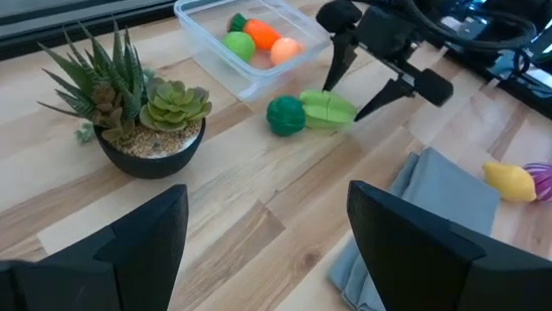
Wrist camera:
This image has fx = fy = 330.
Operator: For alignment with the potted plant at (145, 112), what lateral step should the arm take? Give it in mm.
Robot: left by 90
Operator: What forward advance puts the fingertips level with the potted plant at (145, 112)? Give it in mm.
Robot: 179
